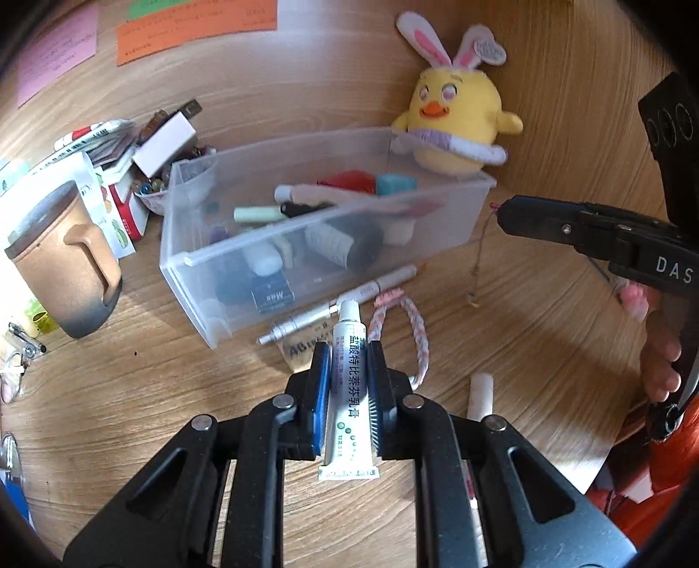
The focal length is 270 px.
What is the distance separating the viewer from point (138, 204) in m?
0.224

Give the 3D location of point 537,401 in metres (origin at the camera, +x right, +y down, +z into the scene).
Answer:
(0.132, 0.083, 0.141)

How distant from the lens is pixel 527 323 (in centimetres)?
18.8

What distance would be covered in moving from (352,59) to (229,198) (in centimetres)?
27.1

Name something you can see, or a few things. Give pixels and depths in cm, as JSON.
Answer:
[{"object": "eraser", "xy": [300, 348], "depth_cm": 15.7}, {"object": "pen", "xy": [369, 288], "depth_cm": 19.4}, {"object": "white ointment tube", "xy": [350, 389], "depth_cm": 10.3}, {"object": "white stick", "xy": [479, 396], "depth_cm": 14.5}, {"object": "bin", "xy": [192, 261], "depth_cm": 11.3}, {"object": "small bowl", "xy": [152, 196], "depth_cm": 21.1}]

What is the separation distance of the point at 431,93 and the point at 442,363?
1.133 ft

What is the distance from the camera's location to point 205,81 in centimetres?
22.8

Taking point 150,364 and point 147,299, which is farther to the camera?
point 147,299

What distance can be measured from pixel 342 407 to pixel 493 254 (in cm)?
22.6

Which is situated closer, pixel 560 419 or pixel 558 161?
pixel 560 419

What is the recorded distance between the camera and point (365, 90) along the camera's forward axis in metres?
0.336

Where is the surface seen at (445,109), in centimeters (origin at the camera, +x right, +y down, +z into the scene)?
(12.8, -23.0, 28.5)

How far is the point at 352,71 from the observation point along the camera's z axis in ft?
0.999

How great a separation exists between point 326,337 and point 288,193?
0.542 feet

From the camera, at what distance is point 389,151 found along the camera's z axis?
311mm

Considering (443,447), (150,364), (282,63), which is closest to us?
(443,447)

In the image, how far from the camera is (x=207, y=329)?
0.152 metres

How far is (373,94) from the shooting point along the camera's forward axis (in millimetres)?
345
